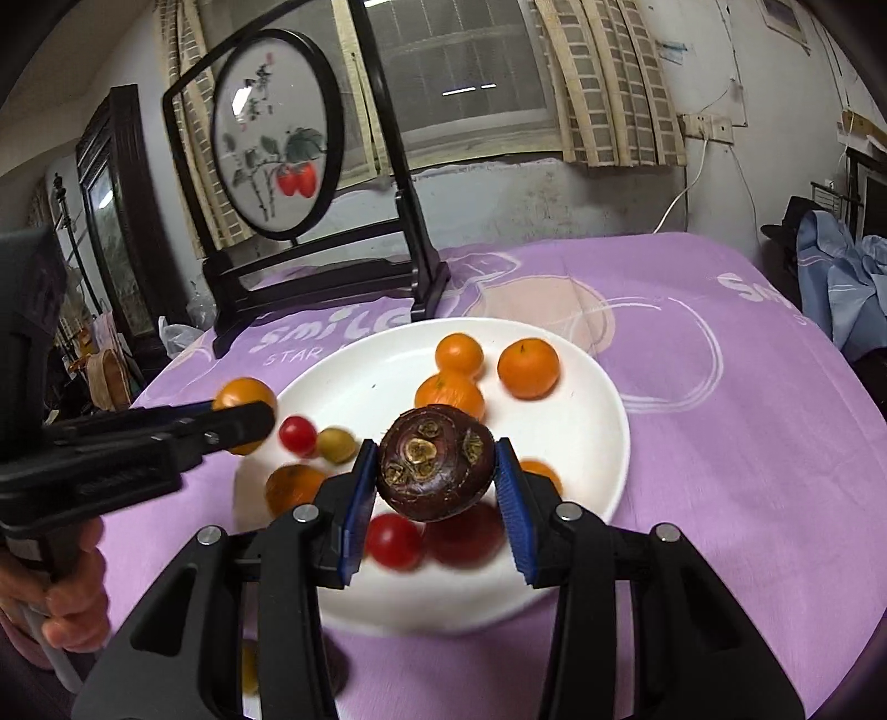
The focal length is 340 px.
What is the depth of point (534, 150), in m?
0.760
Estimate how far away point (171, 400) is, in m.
0.349
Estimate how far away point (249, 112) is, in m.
0.290
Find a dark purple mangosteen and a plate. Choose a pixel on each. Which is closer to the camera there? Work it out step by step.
Dark purple mangosteen: at (436, 462), depth ≈ 10.0 cm
Plate: at (599, 420), depth ≈ 18.1 cm
Compare the depths: 10.0 < 18.1
Answer: dark purple mangosteen
